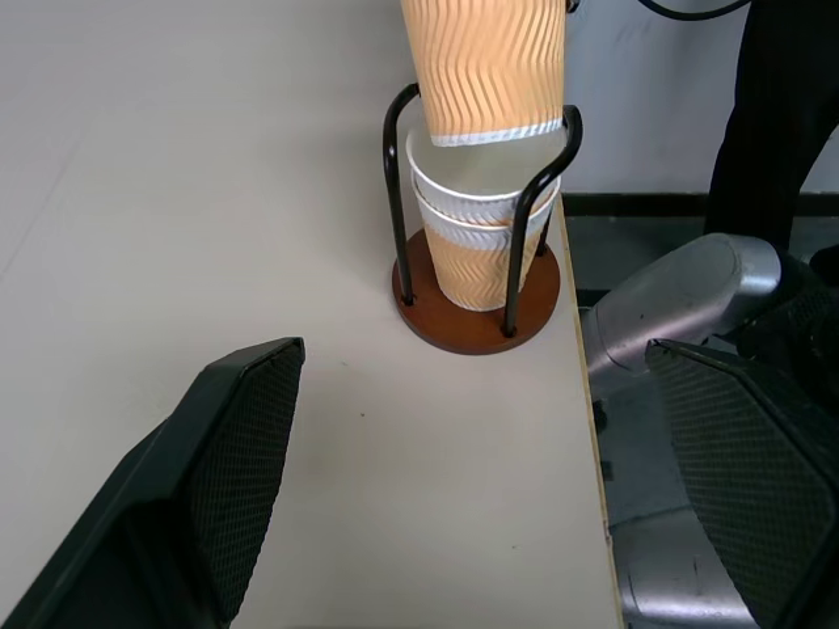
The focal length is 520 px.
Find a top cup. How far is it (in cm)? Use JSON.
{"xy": [488, 55], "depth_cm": 17.4}
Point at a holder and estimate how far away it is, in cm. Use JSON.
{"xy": [459, 330], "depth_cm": 30.4}
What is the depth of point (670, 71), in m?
0.852
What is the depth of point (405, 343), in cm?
31.3
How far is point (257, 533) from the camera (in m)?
0.079
